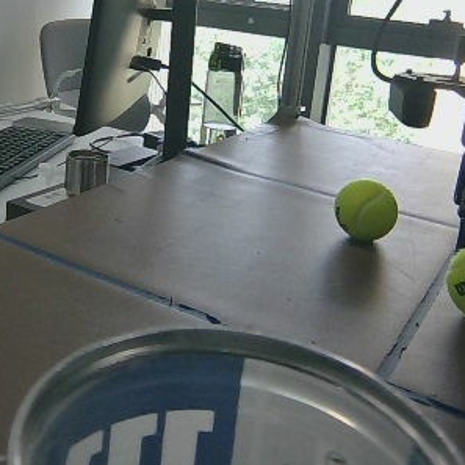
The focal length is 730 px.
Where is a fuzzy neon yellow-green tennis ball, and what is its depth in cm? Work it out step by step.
Pixel: (365, 202)
Endpoints: (335, 209), (396, 209)
Apparent span = 396 - 335 = 61 px
True span ~ 6.3 cm
Depth = focal length * true span / apparent span = 730 * 6.3 / 61 = 75.4 cm
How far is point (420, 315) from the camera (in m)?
0.638
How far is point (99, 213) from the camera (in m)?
0.818
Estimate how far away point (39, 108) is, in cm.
176.4
